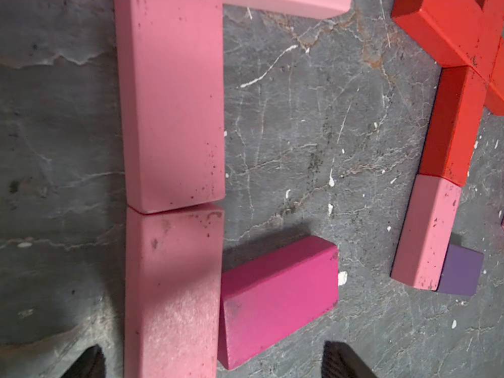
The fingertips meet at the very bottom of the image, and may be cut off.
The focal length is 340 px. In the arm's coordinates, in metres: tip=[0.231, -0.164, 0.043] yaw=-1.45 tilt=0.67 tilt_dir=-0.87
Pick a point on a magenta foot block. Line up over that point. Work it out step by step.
Magenta foot block: pixel (279, 298)
Going straight down, the gripper lands at: (186, 339)
Error right in the image ≈ 0.042 m
Error up in the image ≈ 0.003 m
Image right, in the arm's axes = (cos(yaw), sin(yaw)) = (cos(-1.45), sin(-1.45)) = (0.121, -0.993)
Image up, in the arm's axes = (-sin(yaw), cos(yaw)) = (0.993, 0.121)
Move = error right × image right + error up × image up = 0.042 × (0.121, -0.993) + 0.003 × (0.993, 0.121) = (0.008, -0.041) m
New position = tip + move = (0.231, -0.164) + (0.008, -0.041) = (0.239, -0.205) m
Distance to move = √(0.008² + (-0.041)²) = 0.042 m
Lined up before the move (within 0.02 m)? 0.042 ≥ 0.02, so no
